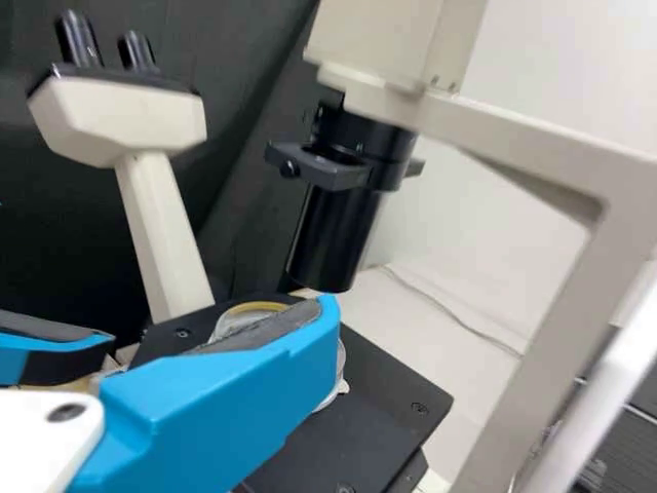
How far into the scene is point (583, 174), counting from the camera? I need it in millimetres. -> That's 202 millimetres.
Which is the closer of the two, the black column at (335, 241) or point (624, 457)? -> Should be the black column at (335, 241).
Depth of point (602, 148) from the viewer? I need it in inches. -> The camera is 7.7 inches from point (602, 148).
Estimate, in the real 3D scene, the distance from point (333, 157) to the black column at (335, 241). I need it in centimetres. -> Straight line: 5.1 centimetres.
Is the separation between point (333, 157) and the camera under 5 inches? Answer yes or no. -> no
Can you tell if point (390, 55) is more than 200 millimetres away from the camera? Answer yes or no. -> yes
